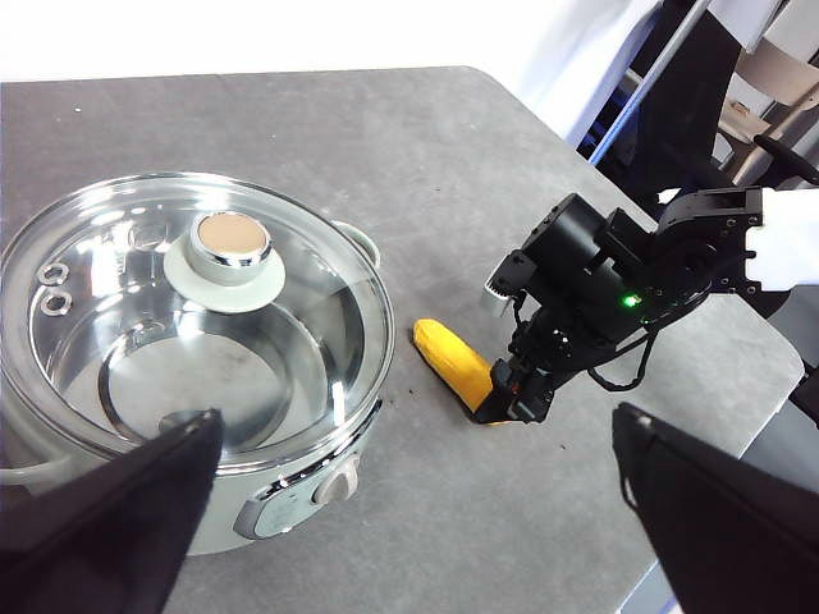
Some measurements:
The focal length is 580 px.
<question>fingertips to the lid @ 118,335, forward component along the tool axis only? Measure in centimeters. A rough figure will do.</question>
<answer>28 centimeters</answer>
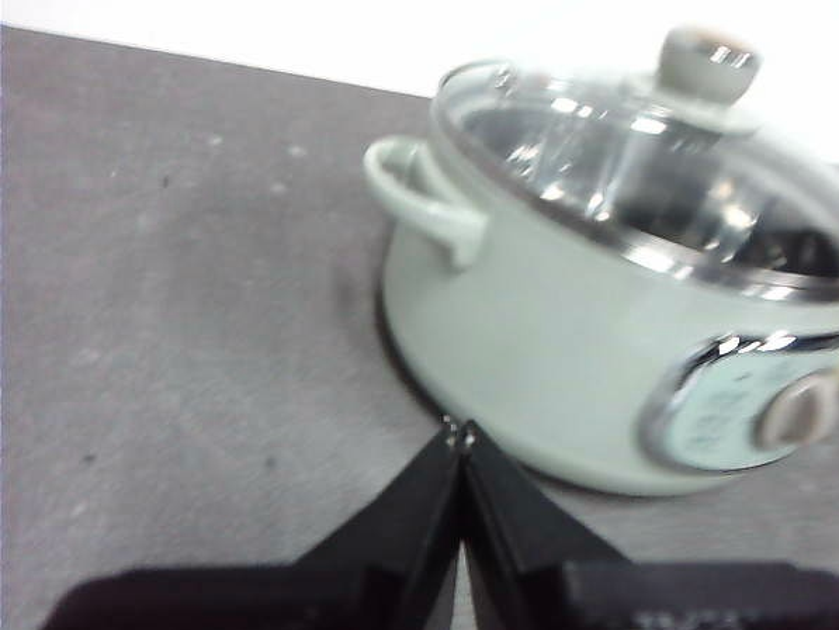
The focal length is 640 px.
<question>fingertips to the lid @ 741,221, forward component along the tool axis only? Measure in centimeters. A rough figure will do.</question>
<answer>28 centimeters</answer>
